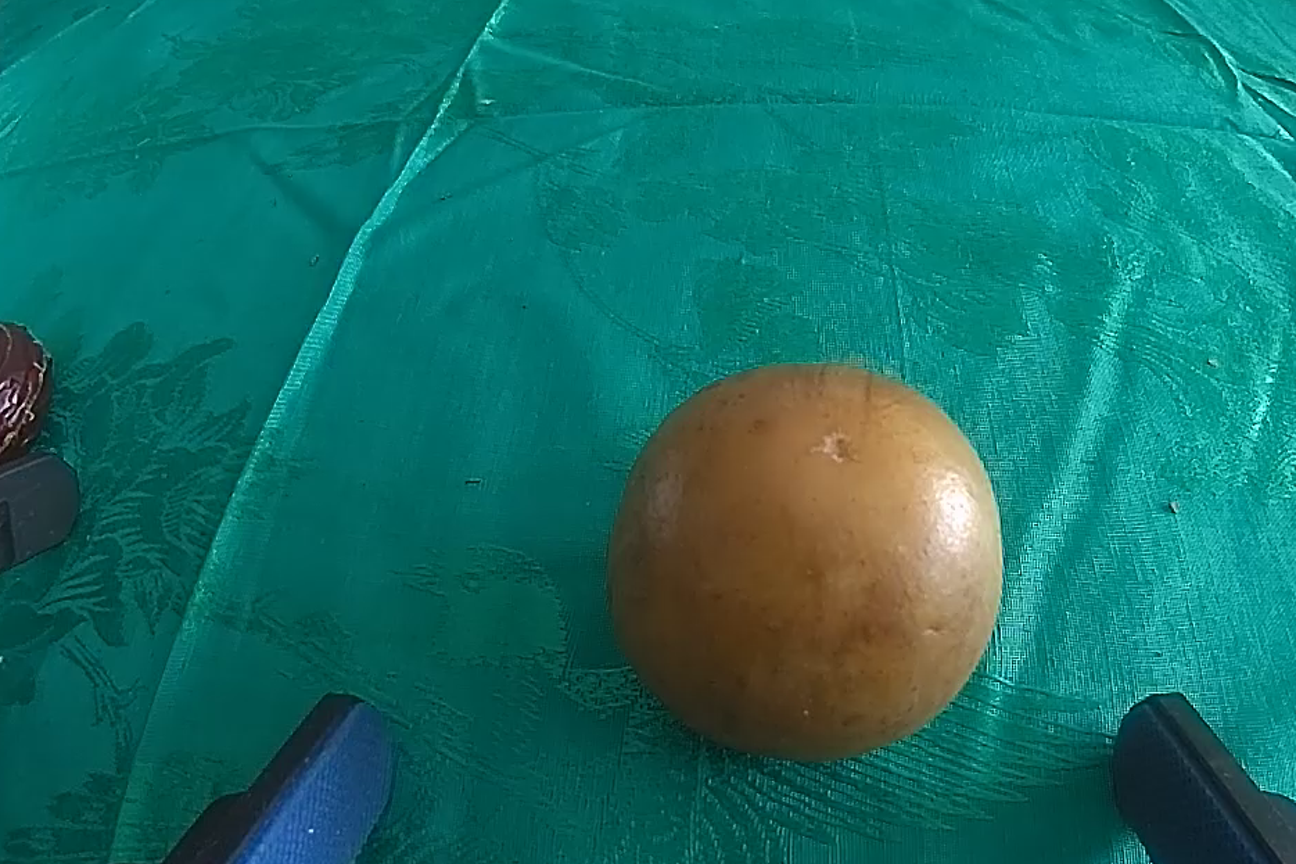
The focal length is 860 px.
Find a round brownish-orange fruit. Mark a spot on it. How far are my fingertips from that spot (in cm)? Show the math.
Where the fingertips would meet: at (756, 692), depth: about 12.9 cm
Round brownish-orange fruit: at (801, 565), depth: about 8.5 cm
Ahead = object depth - fingertip depth = 8.5 - 12.9 = -4.4 cm
Right of the fingertips: about 0.4 cm
Down from the fingertips: about -2.6 cm
Straight-line distance = sqrt(ahead^2 + right^2 + down^2) = sqrt((-4.4)^2 + 0.4^2 + (-2.6)^2) = 5.1 cm
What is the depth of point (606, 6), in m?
0.241
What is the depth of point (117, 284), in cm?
17.2
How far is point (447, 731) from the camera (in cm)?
11.2
